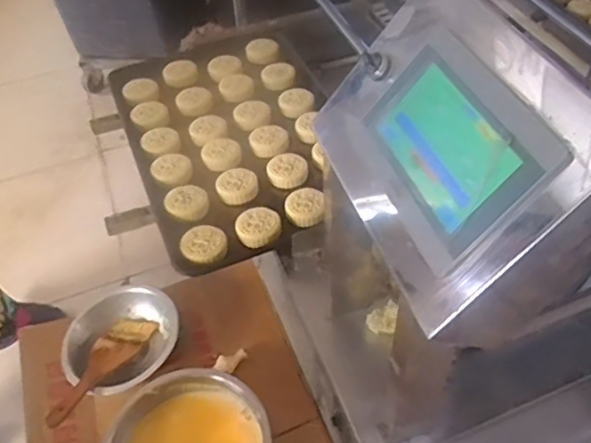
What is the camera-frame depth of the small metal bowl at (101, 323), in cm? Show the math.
Edges: (62, 341), (177, 340)
Real size across the line of sight ≈ 18.8 cm
Apparent size = sqrt((177 - 62)^2 + (341 - 340)^2) = 115 px
Focal length ≈ 580 px
Distance = focal length * real size / apparent size = 580 * 18.8 / 115 = 94.8 cm
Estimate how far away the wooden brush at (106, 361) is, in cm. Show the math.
Edges: (46, 423), (154, 321)
Real size across the line of sight ≈ 23.3 cm
Apparent size = sqrt((154 - 46)^2 + (423 - 321)^2) = 149 px
Distance = focal length * real size / apparent size = 580 * 23.3 / 149 = 90.7 cm
